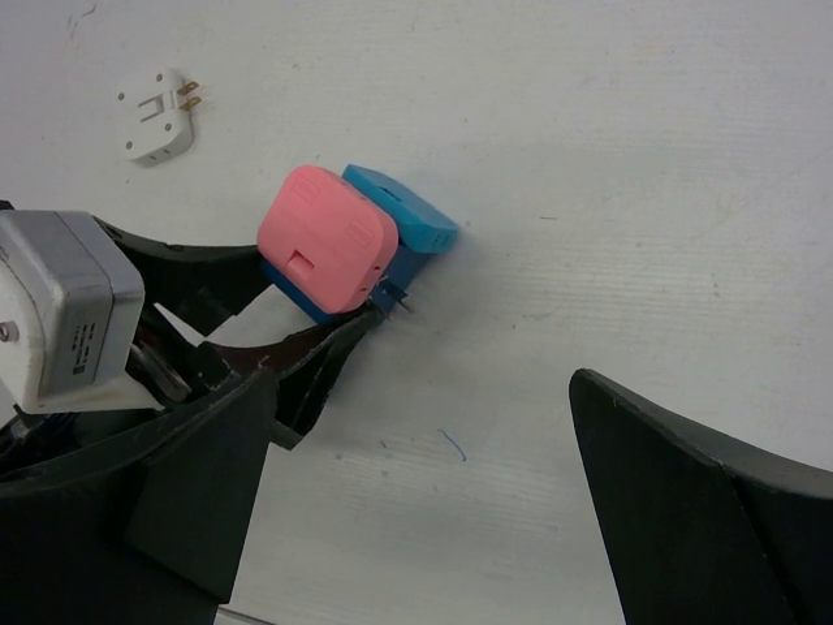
Q1. Give your best guess for how wide the white adapter is. I need it in inches. Answer in JSON.
A1. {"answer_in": 2.1}

